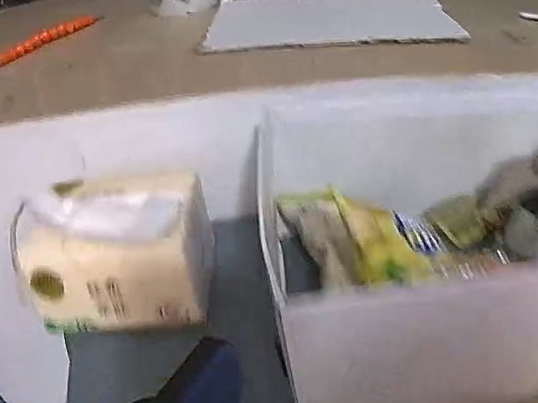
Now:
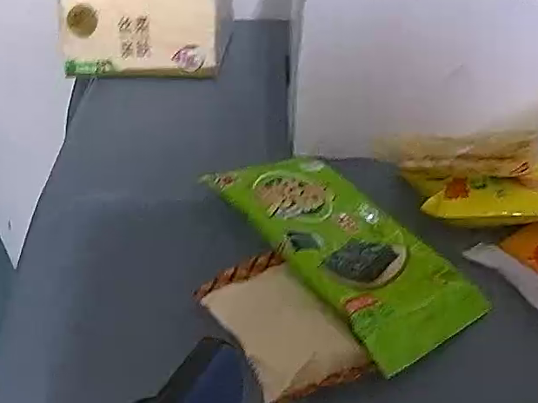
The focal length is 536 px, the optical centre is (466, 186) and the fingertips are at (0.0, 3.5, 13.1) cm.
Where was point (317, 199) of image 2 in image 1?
out of view
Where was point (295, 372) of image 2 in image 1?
out of view
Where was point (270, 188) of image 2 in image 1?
out of view
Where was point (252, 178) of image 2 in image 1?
out of view
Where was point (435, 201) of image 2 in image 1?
out of view
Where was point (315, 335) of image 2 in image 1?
out of view
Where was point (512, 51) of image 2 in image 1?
[534, 325]
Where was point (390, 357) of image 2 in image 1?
out of view
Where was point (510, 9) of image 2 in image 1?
[532, 296]
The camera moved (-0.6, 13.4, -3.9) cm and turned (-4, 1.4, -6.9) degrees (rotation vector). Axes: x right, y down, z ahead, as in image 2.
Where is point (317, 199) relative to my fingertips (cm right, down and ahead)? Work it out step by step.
Match in image 1: out of view, so can't triangulate
Estimated depth ~ 26.6 cm
Right of the camera ~ -7.6 cm
Down from the camera ~ 0.7 cm
Offset = (right, down, depth) - fingertips = (-7.6, 0.7, 26.6) - (0.0, 3.5, 13.1) = (-7.6, -2.8, 13.5) cm
Between the fingers? no
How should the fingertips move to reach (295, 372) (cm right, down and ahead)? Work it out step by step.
Match in image 1: out of view, so can't triangulate
Estimated depth ~ 18.7 cm
Right of the camera ~ -6.5 cm
Down from the camera ~ 7.0 cm
Offset = (right, down, depth) - fingertips = (-6.5, 7.0, 18.7) - (0.0, 3.5, 13.1) = (-6.5, 3.5, 5.6) cm
Between the fingers? no
